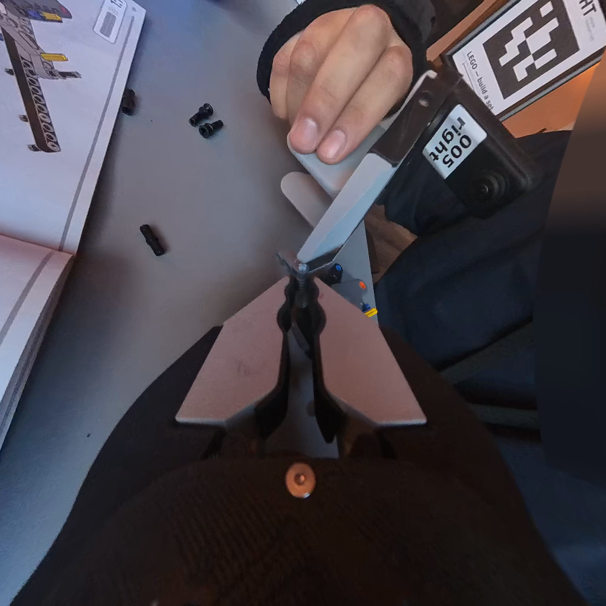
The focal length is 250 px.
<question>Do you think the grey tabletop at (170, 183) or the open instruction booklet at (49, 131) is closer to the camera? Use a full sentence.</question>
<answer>Of the grey tabletop at (170, 183) and the open instruction booklet at (49, 131), nearest the camera position is the open instruction booklet.</answer>
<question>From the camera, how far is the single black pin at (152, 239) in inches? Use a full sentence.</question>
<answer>The distance from the camera to the single black pin at (152, 239) is 5.1 inches.</answer>
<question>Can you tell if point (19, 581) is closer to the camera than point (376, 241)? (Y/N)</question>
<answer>Y.</answer>
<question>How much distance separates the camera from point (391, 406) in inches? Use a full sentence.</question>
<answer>From the lens, point (391, 406) is about 2.7 inches away.</answer>
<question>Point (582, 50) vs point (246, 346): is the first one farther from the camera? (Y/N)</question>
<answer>Y.</answer>
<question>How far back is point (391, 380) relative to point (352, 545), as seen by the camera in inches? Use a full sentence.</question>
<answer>The extra depth of point (391, 380) over point (352, 545) is 1.3 inches.</answer>
